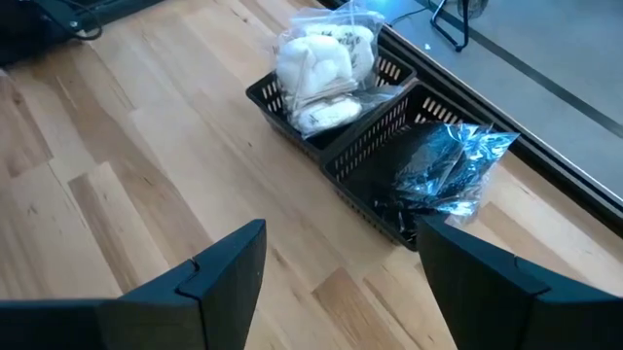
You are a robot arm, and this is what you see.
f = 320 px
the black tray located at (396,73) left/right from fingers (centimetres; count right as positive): 8.0
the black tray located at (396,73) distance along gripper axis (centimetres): 28.6
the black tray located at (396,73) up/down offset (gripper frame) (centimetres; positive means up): 3.9
